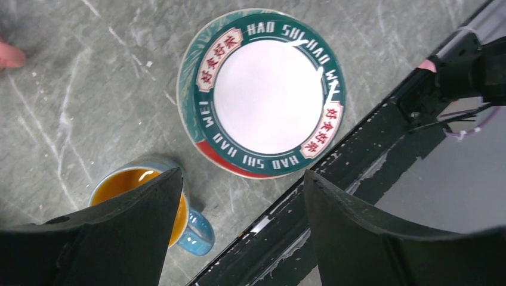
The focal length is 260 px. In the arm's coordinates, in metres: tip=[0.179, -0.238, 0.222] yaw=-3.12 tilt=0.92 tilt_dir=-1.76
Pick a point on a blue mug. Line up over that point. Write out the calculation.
Blue mug: pixel (144, 168)
Going straight down, the gripper lands at: (209, 158)
Error right in the image ≈ -0.064 m
Error up in the image ≈ -0.005 m
Image right, in the arm's axes = (cos(yaw), sin(yaw)) = (cos(-3.12), sin(-3.12)) = (-1.000, -0.022)
Image up, in the arm's axes = (-sin(yaw), cos(yaw)) = (0.022, -1.000)
Move = error right × image right + error up × image up = -0.064 × (-1.000, -0.022) + (-0.005) × (0.022, -1.000) = (0.064, 0.006) m
New position = tip + move = (0.179, -0.238) + (0.064, 0.006) = (0.243, -0.232) m
Length of the move = √(0.064² + 0.006²) = 0.064 m
Lined up already (within 0.02 m)? 0.064 ≥ 0.02, so no
